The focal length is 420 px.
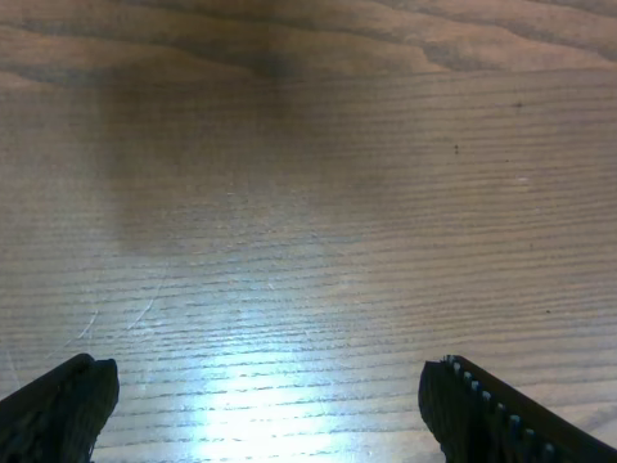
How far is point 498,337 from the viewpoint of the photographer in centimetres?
22.1

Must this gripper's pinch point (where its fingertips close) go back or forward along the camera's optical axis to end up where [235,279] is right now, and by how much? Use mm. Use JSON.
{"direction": "forward", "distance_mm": 91}

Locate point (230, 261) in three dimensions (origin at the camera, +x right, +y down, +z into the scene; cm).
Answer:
(-3.5, 1.3, 18.4)

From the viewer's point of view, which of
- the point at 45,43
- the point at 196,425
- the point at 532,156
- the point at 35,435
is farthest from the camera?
the point at 532,156

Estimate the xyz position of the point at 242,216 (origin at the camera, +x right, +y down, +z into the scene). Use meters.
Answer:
(-0.030, -0.007, 0.183)

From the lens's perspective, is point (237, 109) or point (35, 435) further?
point (237, 109)

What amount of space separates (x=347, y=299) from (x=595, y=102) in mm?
158

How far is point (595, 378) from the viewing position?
23.8 centimetres

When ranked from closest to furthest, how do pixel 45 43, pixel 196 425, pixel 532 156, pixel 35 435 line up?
pixel 35 435 → pixel 45 43 → pixel 196 425 → pixel 532 156

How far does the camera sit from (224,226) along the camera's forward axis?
0.596 feet

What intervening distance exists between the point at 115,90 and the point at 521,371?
0.238 meters

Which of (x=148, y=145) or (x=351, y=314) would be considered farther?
(x=351, y=314)

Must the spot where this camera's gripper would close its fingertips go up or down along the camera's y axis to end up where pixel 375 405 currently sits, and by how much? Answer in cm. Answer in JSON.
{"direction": "down", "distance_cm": 5.2}

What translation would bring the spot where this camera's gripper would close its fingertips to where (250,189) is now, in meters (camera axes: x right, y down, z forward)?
(-0.017, -0.052, 0.088)

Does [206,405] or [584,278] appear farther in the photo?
[584,278]

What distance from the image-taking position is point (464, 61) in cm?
20.0

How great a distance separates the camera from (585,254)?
0.747 feet

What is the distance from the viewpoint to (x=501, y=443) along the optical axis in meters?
0.074

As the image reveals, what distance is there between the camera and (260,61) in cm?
17.8

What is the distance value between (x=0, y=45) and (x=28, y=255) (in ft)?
0.276

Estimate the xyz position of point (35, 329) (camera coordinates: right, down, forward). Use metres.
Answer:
(-0.116, 0.042, 0.167)

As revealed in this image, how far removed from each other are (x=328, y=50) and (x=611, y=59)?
145 millimetres

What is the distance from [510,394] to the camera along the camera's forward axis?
0.252 feet

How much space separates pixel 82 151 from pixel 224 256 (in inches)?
2.89

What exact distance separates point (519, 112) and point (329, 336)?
14.1 centimetres

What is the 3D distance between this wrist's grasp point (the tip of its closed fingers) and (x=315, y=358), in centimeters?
10.8

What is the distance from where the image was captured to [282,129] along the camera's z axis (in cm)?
18.3
